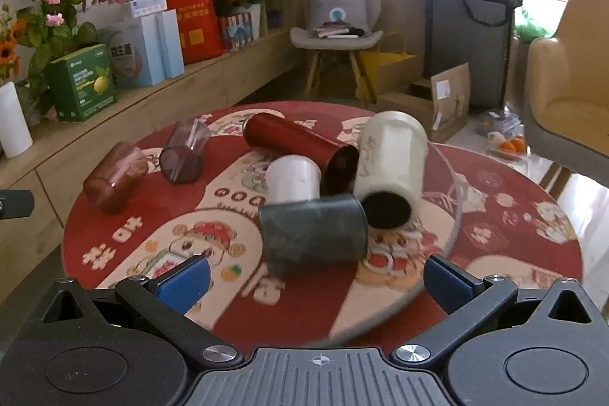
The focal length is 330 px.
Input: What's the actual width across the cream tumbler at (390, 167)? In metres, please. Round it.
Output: Maybe 0.07 m.
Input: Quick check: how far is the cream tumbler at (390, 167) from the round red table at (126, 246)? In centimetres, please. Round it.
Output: It comes to 31 cm.
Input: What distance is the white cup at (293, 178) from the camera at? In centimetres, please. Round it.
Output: Roughly 34 cm from the viewpoint.
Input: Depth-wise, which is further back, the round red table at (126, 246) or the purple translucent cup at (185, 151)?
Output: The purple translucent cup is further away.
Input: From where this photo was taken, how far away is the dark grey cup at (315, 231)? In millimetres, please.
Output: 282 mm, roughly.
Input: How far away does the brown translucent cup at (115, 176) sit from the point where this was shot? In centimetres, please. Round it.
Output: I'd say 38 cm.
